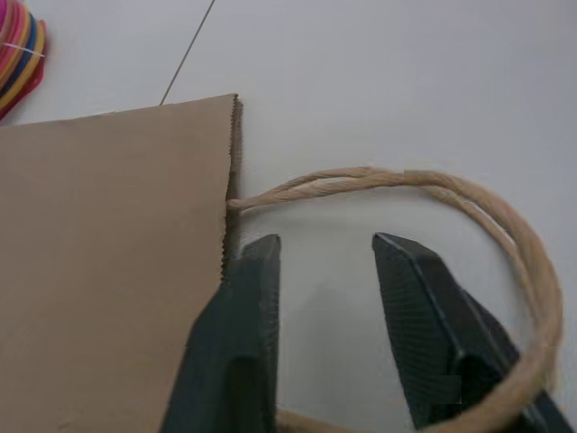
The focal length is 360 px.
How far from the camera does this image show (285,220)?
0.420 feet

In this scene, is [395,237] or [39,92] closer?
[395,237]

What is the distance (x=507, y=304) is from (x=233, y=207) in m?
0.103

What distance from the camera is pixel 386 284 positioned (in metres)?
0.091

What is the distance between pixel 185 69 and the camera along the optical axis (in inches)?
7.86

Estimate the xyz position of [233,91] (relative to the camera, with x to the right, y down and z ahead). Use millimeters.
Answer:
(-27, -62, 172)

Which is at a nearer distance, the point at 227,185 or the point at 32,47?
the point at 227,185

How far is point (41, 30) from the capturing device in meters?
0.263

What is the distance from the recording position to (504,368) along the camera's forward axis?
6.1 centimetres

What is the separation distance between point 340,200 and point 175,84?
128 mm

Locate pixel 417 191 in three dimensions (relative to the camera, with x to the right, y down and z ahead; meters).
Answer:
(0.042, -0.009, 0.116)

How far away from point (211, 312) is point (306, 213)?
0.064 m

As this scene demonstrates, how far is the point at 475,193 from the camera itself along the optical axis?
0.354ft

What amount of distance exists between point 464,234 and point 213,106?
0.118 meters

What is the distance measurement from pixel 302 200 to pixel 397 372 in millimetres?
67

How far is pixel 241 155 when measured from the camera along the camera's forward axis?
151mm

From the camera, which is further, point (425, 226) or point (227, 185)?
point (227, 185)

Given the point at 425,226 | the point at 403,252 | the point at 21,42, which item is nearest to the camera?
the point at 403,252

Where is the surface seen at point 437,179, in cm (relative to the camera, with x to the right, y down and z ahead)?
(4.8, -1.2, 11.3)

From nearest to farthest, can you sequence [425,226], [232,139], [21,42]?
[425,226] → [232,139] → [21,42]

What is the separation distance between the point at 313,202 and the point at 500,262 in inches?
2.39

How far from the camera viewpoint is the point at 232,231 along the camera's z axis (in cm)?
14.8

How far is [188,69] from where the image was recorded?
0.198 metres
